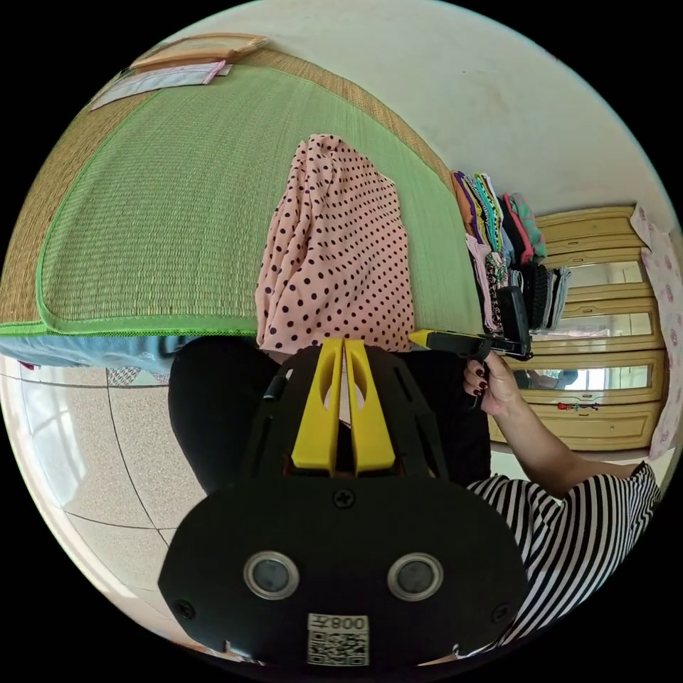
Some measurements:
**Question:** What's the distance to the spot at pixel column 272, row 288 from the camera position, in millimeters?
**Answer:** Roughly 203 millimeters.

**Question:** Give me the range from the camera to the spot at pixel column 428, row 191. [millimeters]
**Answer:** Roughly 547 millimeters.

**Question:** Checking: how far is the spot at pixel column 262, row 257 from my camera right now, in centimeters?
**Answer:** Roughly 21.3 centimeters.

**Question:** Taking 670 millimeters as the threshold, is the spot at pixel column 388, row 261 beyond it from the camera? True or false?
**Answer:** False.

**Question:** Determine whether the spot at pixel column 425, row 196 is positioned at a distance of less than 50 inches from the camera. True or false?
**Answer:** True.

